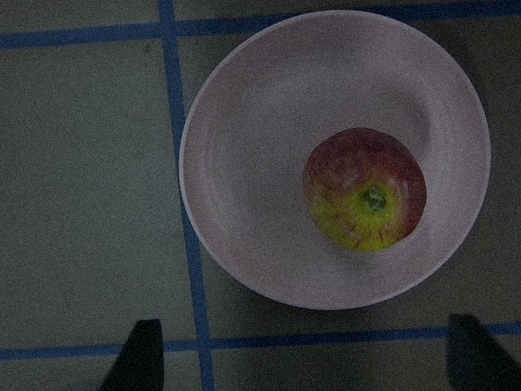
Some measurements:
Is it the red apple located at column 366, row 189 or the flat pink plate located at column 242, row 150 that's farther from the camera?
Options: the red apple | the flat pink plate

the flat pink plate

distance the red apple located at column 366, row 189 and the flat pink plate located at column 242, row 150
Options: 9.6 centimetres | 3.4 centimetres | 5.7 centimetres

9.6 centimetres

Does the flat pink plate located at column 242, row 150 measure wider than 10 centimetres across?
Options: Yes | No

Yes

